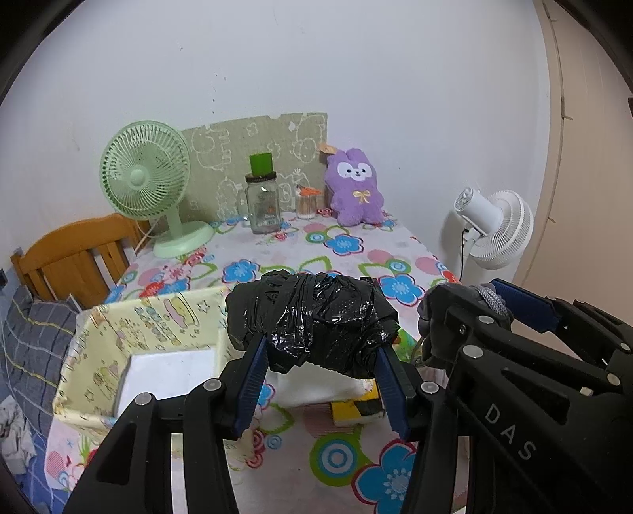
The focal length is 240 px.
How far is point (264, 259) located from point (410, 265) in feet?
0.926

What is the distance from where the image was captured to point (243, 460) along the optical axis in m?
0.177

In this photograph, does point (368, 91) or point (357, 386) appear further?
point (368, 91)

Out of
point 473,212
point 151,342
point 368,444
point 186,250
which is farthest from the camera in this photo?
point 473,212

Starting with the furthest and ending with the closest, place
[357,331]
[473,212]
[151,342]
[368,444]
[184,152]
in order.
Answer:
[473,212], [184,152], [151,342], [368,444], [357,331]

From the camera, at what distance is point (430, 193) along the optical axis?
733mm

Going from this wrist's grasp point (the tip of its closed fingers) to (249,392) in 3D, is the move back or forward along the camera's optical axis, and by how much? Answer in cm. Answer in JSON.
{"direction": "back", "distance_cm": 5.3}

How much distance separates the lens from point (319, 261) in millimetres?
455

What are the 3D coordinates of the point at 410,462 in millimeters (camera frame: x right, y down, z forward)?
(87, 177, 169)

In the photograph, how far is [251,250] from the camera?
505 millimetres

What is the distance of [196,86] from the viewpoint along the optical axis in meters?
0.426

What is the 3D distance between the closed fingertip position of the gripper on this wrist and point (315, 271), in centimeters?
30.5

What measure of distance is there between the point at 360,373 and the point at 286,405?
14.4cm

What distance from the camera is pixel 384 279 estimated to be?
0.404 meters

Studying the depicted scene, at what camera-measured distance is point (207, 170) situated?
57.4cm

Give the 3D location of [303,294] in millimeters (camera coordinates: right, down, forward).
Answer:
(-7, 9, 117)

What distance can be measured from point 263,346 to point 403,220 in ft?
2.534

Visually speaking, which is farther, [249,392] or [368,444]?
[368,444]

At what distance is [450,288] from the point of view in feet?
0.383

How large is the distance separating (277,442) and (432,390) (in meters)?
0.194

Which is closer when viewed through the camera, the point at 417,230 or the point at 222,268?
the point at 222,268

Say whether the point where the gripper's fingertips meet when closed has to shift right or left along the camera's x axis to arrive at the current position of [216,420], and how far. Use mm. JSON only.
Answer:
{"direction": "left", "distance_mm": 31}

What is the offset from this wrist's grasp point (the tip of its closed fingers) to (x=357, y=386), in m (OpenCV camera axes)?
(0.035, 0.063, 0.070)

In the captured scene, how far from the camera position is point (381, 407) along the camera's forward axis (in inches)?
8.00

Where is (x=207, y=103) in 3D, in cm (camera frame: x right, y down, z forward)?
(-28.9, -45.0, 46.5)

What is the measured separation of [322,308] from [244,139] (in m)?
0.611

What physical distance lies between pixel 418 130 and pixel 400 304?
1.899ft
